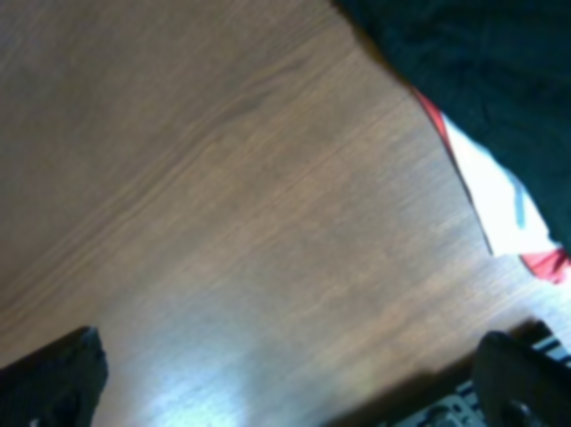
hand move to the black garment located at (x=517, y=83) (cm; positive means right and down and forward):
(16.6, -3.0, 23.3)
